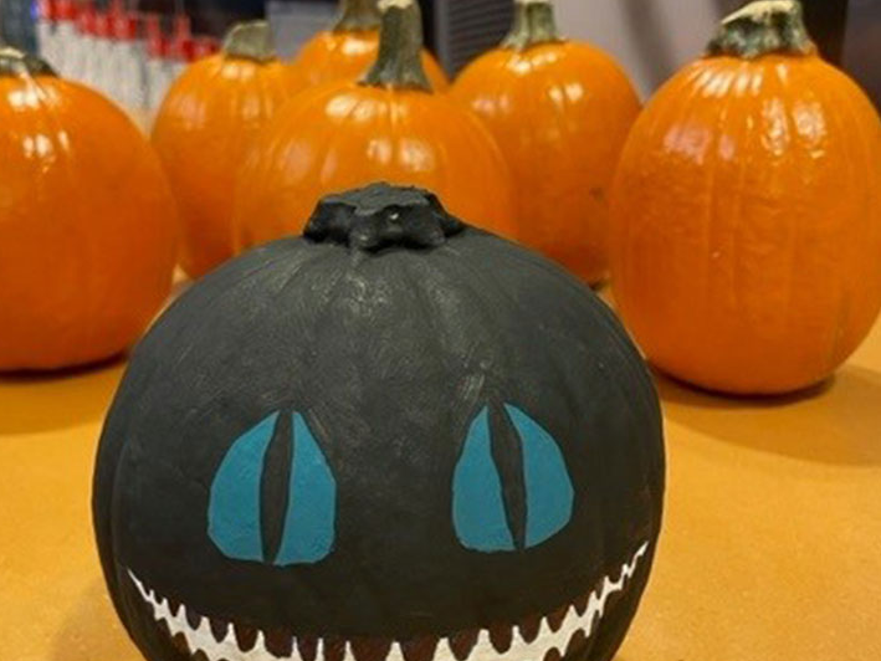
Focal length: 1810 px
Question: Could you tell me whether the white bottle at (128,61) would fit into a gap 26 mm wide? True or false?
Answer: false

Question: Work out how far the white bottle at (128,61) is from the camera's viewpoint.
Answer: Maybe 2220 mm.

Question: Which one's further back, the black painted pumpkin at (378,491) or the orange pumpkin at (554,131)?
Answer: The orange pumpkin is further away.

